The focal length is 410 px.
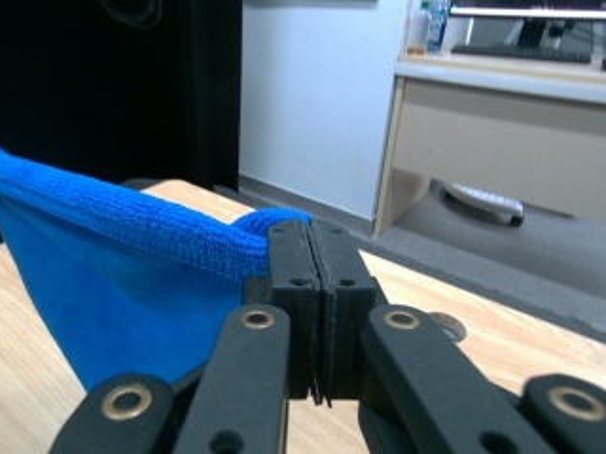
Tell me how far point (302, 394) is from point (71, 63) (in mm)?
1447

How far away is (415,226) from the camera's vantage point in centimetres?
186.9

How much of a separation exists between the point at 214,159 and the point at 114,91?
0.561 m

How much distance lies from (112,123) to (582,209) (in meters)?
1.564

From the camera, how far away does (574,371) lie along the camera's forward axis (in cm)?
43.3

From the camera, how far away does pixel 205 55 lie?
1.580m

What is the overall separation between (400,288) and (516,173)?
1.075 metres

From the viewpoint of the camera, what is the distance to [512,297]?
145.5cm

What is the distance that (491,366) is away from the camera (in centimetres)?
43.0

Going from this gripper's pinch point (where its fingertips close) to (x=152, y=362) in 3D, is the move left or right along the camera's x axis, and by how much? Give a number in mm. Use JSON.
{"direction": "left", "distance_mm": 73}

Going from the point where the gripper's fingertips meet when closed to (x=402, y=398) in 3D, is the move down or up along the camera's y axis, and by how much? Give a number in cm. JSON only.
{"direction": "down", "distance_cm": 1.7}

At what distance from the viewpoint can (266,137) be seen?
6.212 ft

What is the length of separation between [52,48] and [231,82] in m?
0.711

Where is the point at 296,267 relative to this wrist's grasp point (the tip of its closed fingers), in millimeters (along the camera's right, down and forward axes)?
(-1, 2, -28)

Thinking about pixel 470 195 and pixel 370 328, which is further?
pixel 470 195

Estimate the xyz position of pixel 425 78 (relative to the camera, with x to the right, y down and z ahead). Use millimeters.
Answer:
(414, -508, 1442)

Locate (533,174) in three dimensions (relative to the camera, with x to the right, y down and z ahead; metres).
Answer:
(0.733, -0.167, 1.378)

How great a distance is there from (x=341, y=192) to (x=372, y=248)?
281 millimetres

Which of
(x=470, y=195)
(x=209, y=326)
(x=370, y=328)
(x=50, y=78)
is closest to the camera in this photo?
(x=370, y=328)

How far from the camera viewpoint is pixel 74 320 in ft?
0.680

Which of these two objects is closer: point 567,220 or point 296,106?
point 296,106

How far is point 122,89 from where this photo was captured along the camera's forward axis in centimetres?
138.8

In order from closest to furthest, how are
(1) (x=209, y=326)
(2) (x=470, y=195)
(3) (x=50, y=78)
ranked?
(1) (x=209, y=326)
(3) (x=50, y=78)
(2) (x=470, y=195)

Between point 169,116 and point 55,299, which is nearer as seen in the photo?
point 55,299

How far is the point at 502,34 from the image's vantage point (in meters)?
1.924

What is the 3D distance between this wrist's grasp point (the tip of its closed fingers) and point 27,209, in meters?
0.149

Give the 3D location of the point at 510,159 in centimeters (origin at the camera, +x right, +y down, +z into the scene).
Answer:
(67.3, -21.9, 139.9)
